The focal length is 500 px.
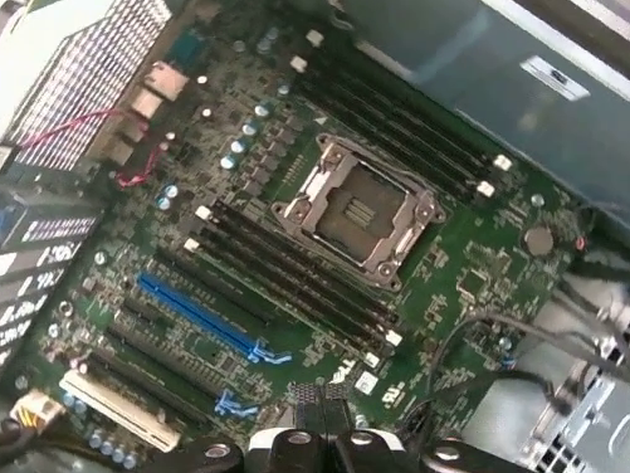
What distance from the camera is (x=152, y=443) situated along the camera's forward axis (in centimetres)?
32.8

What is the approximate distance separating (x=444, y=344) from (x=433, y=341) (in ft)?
0.034

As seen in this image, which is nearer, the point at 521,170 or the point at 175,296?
the point at 175,296

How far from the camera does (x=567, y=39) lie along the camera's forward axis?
193 millimetres

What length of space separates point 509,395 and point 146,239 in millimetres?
287

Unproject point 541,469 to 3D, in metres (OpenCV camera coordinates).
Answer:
(0.161, 0.166, 0.363)

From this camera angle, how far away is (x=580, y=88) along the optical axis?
22.8 cm

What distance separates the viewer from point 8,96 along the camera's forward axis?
0.179m

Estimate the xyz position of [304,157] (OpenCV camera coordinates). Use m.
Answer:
(-0.007, -0.054, 0.339)

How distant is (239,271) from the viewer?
0.338 m

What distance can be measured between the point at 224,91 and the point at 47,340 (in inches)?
8.29

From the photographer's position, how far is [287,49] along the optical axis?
0.334 m

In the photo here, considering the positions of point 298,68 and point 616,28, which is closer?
point 616,28

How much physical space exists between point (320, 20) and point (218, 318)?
214 mm

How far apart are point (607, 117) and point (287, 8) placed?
8.22 inches

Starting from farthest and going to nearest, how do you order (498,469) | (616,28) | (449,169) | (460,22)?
(449,169) → (460,22) → (616,28) → (498,469)

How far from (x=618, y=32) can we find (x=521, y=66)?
0.171 ft

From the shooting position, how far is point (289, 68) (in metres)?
0.334

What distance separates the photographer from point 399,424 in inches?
13.79

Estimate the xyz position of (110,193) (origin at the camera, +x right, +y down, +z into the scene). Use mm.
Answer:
(-140, -30, 332)

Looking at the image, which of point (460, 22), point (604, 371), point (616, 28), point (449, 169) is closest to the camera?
point (616, 28)

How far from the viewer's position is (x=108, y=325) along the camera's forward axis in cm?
33.0

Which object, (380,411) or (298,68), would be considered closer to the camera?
(298,68)
